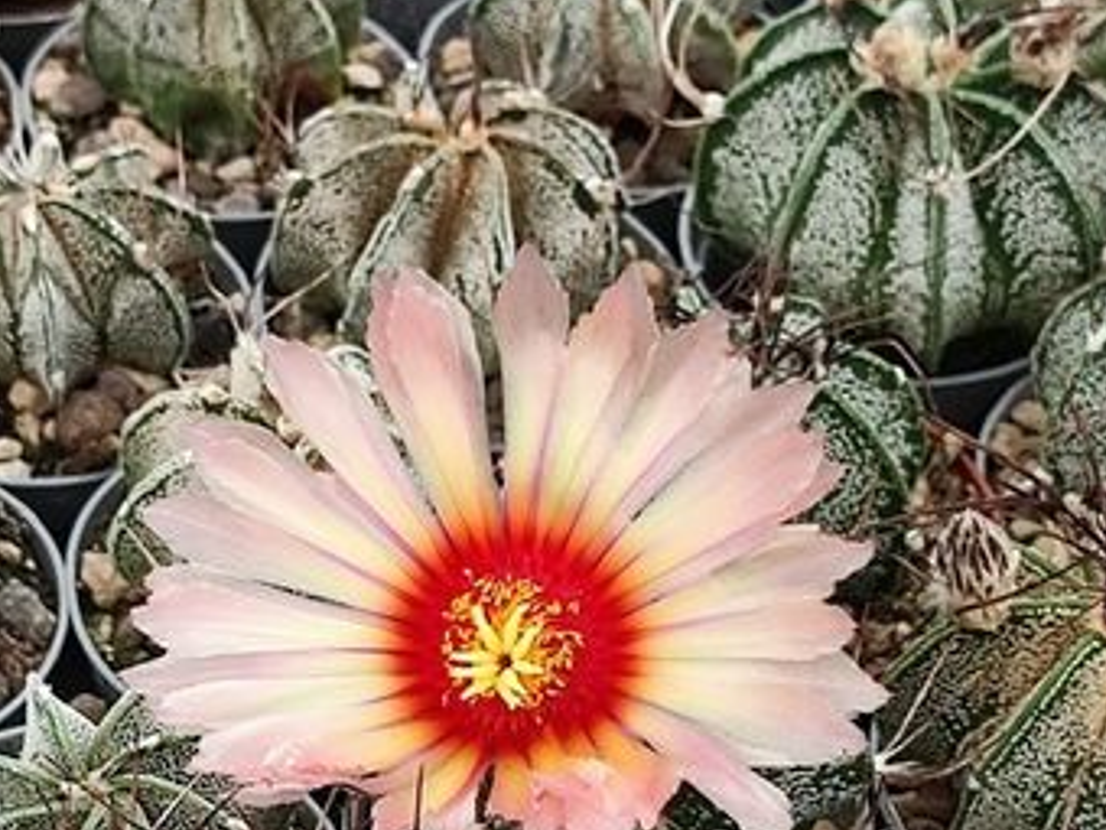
Prompt: Distance from camera: which is greater, the globular cactus seen at (915, 174) or the yellow stamen cluster seen at (509, 642)?
A. the yellow stamen cluster B. the globular cactus
Response: B.

Prompt: Checking: how far is the cactus flower from my camera right now?
A. 19.7 inches B. 34.7 inches
Response: A.

Prompt: I'd like the distance from the camera to the pale pink petal seen at (437, 395).
A. 39.4 inches B. 162.0 inches C. 19.4 inches D. 79.9 inches
Response: C.

Prompt: what is distance of the black plastic pot seen at (40, 486) to the camera
A. 8.3 inches B. 14.1 inches C. 41.0 inches D. 24.0 inches
Response: D.

Prompt: If you measured straight from the pale pink petal seen at (437, 395) to the yellow stamen cluster seen at (509, 642) with a ruler, what would you get?
A. 1.2 inches B. 0.8 inches
Response: A.

Prompt: Work out how far the spot at pixel (60, 294) is from the camera's viewpoint.
A. 15.1 inches B. 23.8 inches
Response: B.

Prompt: Please report the distance between the lens and the spot at pixel (287, 506).
A. 34.2 inches B. 19.2 inches
Response: B.

